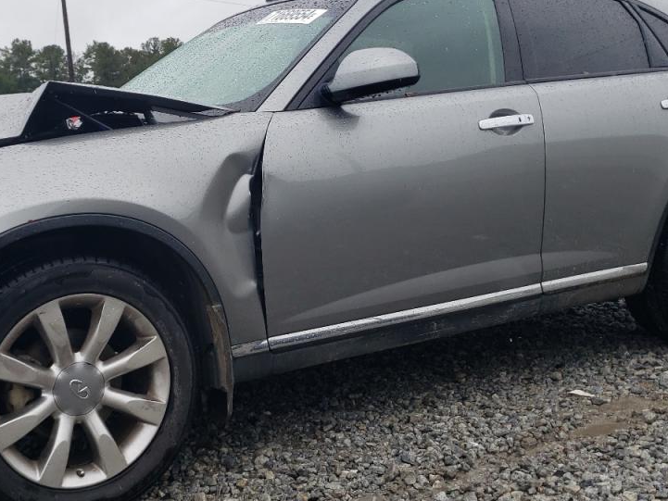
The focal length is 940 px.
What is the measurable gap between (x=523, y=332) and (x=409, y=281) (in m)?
1.68

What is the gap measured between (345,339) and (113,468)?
97cm

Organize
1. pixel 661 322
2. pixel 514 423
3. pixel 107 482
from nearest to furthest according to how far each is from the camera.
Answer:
pixel 107 482
pixel 514 423
pixel 661 322

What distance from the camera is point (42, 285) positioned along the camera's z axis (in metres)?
2.76

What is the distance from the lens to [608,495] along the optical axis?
9.78ft

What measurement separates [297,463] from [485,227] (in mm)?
1170

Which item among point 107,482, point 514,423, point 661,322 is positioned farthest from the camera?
point 661,322

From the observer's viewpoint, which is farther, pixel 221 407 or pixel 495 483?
pixel 221 407

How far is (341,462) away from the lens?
133 inches

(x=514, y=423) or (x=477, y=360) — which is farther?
(x=477, y=360)

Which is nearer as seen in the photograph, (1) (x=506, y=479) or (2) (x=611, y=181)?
(1) (x=506, y=479)

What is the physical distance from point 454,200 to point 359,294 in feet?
1.74

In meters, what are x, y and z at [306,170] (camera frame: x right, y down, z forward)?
(-0.10, -0.27, 3.25)

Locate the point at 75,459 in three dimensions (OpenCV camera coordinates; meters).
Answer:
(-0.84, 0.68, 2.95)

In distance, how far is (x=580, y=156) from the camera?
156 inches

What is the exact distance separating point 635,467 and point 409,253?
3.52ft

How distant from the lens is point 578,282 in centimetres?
407

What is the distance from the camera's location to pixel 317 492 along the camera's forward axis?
313 centimetres

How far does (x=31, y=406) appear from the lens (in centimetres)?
278

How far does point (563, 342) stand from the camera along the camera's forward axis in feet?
15.9

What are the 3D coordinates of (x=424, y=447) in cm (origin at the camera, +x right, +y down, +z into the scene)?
(34, 73, 348)

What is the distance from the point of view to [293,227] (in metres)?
3.22

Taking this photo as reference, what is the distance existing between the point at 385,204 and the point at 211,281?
0.73 m
